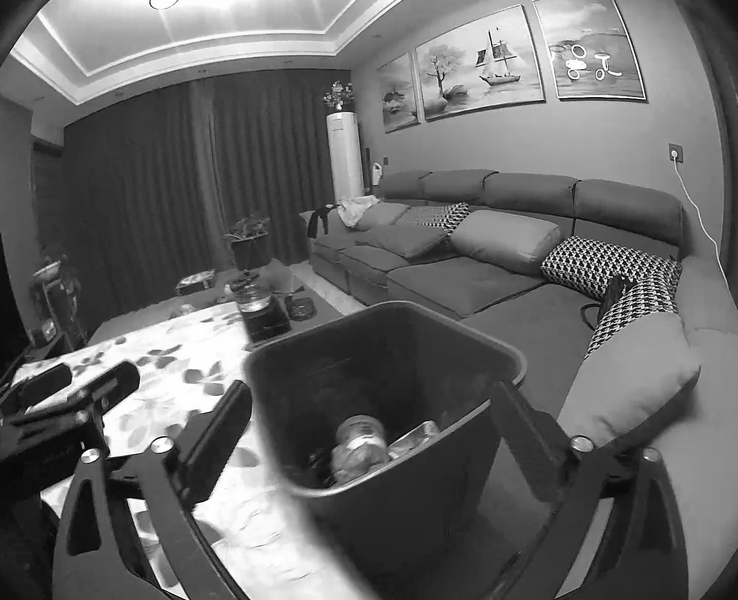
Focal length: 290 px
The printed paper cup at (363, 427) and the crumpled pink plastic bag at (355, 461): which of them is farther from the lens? The printed paper cup.
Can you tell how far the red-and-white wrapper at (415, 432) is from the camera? 0.366 meters.
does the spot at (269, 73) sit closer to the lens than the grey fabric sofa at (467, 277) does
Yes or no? No.
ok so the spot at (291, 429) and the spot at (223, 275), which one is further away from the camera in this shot The spot at (223, 275).
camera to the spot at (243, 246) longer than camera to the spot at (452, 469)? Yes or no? Yes.
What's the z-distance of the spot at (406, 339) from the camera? 0.397 meters.
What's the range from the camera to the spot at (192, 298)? 1.382 meters.
